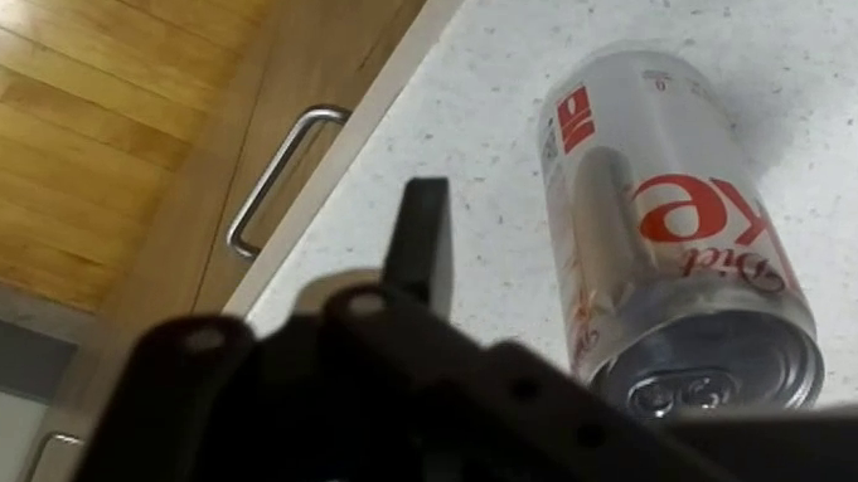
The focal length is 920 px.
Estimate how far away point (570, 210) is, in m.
0.237
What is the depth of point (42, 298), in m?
1.482
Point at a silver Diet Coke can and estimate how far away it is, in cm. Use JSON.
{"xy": [688, 319], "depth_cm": 19.2}
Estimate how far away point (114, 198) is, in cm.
137.9
